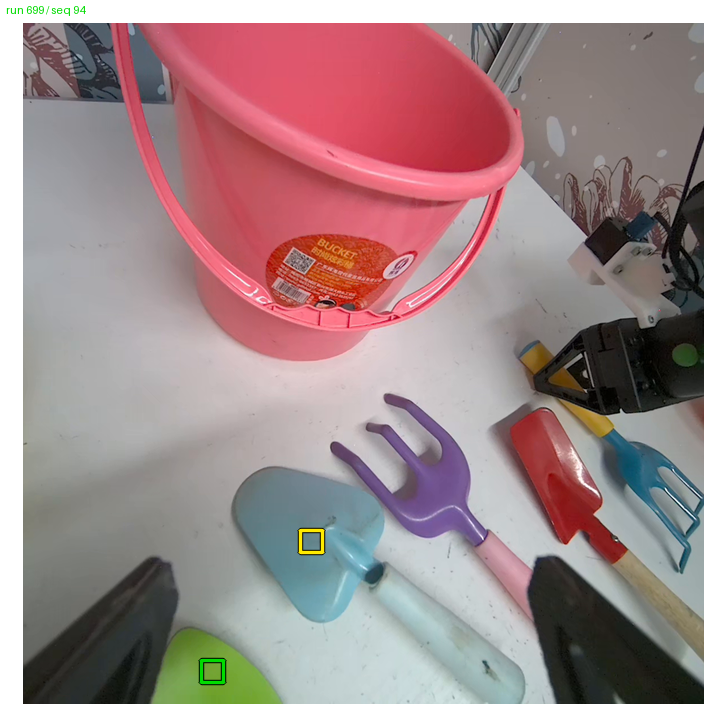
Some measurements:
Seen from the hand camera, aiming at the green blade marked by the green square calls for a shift down.
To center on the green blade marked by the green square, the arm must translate left.
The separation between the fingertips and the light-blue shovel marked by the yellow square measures 5.3 in.
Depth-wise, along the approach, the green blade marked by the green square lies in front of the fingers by 1.5 in.
